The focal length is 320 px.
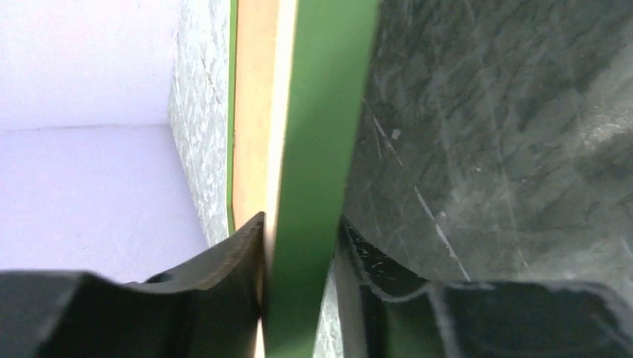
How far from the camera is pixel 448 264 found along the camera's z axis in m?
0.201

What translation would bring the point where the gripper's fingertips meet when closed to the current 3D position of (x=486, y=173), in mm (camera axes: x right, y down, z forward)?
(98, -22, 24)

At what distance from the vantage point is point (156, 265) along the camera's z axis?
604 millimetres

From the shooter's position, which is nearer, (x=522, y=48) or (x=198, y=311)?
(x=198, y=311)

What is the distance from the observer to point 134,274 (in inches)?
22.87

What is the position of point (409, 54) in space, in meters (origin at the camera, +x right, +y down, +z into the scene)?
(0.058, -0.079, 0.199)

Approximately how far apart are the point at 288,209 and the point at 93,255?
2.055ft

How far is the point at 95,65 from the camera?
576mm

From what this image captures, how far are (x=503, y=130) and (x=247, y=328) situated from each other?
150 millimetres

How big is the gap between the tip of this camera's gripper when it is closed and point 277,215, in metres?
0.056

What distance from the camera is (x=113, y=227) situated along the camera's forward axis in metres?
0.607

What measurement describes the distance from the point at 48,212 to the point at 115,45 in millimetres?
324

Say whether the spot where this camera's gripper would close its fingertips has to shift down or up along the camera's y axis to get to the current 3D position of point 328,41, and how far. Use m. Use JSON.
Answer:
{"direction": "up", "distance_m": 0.051}

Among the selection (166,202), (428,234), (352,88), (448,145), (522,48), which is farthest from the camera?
(166,202)

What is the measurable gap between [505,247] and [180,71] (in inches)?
24.12

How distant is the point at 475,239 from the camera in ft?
0.602

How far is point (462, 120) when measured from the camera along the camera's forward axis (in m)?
0.179

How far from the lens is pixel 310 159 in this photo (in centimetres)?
8.9

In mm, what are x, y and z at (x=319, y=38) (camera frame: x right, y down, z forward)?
(1, -33, 75)

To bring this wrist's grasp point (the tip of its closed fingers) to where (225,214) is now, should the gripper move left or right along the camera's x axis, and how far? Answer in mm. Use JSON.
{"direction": "left", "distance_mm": 142}

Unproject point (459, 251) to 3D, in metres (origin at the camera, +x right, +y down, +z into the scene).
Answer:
(0.087, 0.043, 0.193)

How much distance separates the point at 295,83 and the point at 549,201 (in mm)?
140

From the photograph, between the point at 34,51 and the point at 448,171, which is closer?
the point at 448,171

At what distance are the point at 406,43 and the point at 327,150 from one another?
0.478ft

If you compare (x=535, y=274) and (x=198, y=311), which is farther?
(x=535, y=274)

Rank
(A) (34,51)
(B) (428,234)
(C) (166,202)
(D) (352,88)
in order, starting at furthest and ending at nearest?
(C) (166,202) → (A) (34,51) → (B) (428,234) → (D) (352,88)

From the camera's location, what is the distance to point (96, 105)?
2.145 feet
